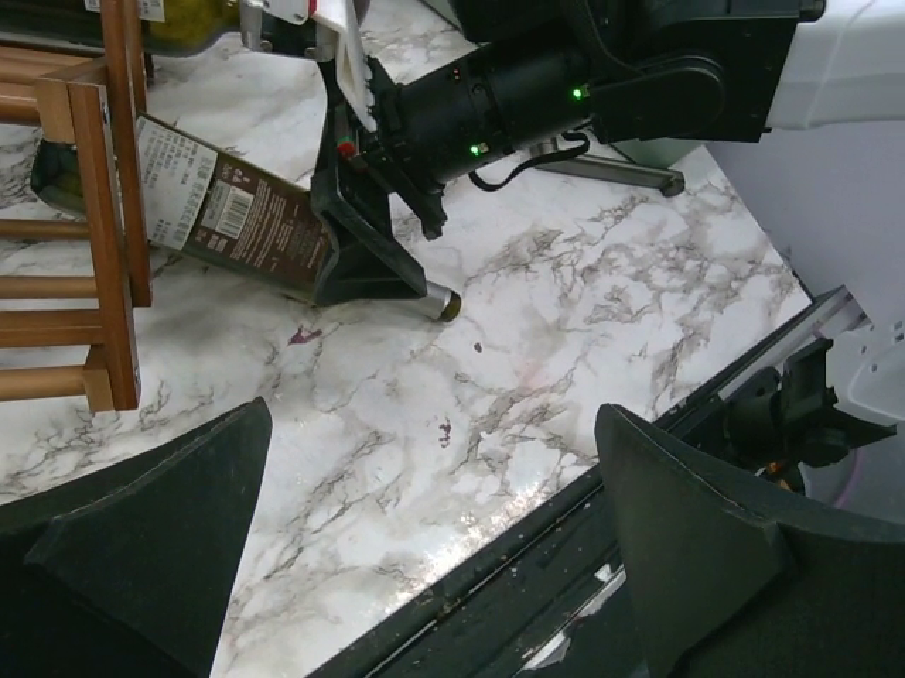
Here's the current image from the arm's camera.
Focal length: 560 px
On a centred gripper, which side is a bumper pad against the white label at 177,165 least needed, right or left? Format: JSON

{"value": "right"}

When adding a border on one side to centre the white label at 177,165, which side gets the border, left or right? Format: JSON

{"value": "left"}

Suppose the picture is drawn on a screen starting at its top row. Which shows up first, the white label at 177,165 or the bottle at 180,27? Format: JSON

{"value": "the bottle"}

